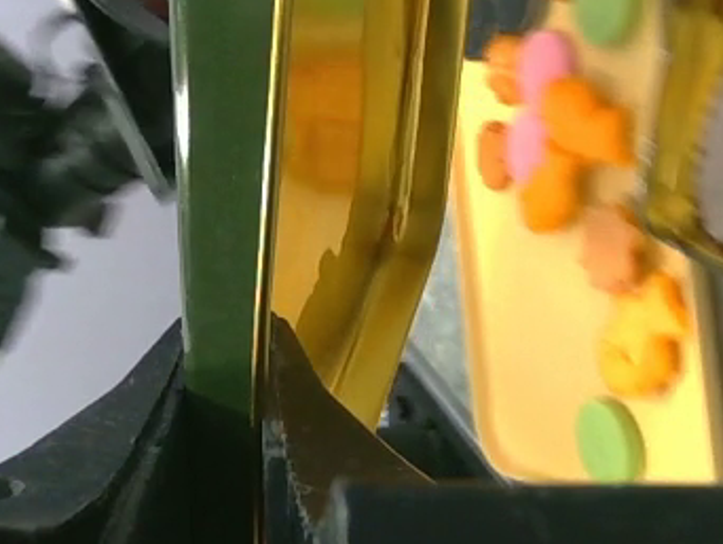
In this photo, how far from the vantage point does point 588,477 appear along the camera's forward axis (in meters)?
0.45

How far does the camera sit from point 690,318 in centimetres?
36.4

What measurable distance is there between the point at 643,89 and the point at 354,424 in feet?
1.09

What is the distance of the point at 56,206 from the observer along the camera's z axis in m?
0.41

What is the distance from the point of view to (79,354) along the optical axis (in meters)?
0.82

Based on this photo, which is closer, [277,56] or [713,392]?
[277,56]

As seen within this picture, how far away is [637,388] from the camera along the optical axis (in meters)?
0.39

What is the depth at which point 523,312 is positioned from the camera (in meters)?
0.51

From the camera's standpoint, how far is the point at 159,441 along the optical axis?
8.8 cm

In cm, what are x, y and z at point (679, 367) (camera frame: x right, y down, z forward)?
(13.6, 4.1, 37.9)

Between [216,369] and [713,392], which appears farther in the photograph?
[713,392]

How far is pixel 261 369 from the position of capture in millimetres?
103

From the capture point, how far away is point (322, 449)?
86 millimetres

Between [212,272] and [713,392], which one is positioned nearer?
[212,272]

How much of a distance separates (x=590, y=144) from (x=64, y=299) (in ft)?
1.87

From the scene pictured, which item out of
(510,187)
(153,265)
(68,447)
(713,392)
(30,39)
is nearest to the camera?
(68,447)

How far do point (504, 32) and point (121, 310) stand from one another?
50.4cm

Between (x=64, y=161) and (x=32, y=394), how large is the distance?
1.633 ft

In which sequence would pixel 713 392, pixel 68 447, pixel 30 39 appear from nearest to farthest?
pixel 68 447, pixel 713 392, pixel 30 39

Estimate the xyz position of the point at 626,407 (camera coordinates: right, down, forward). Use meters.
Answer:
(0.126, 0.065, 0.420)

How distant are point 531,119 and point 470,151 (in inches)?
3.63

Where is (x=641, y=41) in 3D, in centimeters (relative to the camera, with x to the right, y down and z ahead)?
(12.4, -10.4, 38.3)

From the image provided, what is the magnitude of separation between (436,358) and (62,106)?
0.36 metres
